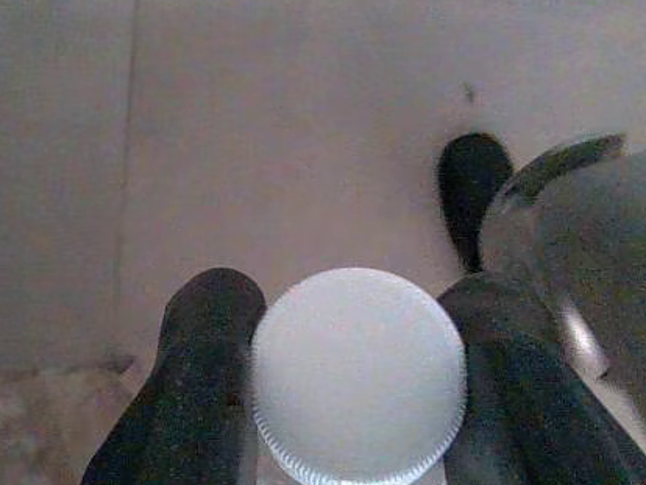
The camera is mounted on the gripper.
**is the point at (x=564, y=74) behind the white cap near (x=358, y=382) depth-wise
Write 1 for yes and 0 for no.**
1

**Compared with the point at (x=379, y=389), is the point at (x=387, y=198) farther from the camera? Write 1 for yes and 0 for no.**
1

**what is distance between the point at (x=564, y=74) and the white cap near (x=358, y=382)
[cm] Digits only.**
57.9

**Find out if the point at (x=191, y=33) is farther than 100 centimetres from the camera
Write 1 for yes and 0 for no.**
0

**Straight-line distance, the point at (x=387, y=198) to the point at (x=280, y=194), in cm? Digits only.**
10.4

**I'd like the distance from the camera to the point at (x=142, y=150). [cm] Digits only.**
63.9

